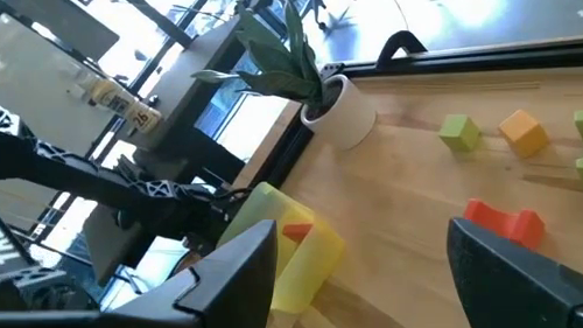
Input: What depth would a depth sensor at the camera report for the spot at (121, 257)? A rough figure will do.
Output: Approximately 947 mm.
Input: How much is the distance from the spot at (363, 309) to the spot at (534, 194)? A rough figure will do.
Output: That's roughly 211 mm.
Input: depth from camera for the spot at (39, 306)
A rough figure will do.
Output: It's about 309 mm away.
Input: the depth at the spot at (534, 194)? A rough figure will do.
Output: That's 330 mm.
